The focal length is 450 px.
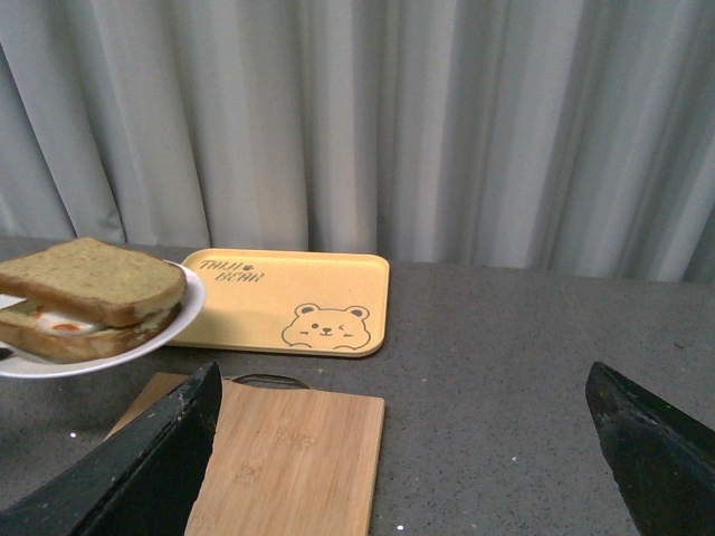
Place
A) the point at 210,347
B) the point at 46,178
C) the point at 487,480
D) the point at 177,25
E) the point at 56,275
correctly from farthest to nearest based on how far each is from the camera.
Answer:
1. the point at 46,178
2. the point at 177,25
3. the point at 210,347
4. the point at 56,275
5. the point at 487,480

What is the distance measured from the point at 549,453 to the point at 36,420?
488mm

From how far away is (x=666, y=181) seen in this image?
24.50 inches

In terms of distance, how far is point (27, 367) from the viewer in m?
0.353

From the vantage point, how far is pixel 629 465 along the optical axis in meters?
0.086

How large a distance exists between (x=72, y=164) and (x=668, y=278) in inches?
36.34

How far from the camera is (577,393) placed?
458mm

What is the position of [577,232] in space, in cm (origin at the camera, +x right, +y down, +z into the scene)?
(34.0, -6.3, 68.7)

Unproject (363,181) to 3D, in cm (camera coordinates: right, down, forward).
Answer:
(0.8, -13.7, 66.2)

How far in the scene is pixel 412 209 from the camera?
69.5 centimetres

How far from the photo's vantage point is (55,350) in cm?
36.4

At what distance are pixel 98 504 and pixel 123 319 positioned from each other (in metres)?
0.347

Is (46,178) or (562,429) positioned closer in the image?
(562,429)

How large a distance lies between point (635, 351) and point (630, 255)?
0.731 ft

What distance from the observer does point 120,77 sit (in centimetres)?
57.6

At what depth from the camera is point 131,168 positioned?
0.681m

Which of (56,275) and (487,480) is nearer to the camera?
(487,480)

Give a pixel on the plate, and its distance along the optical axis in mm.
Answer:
[184,318], 411 mm
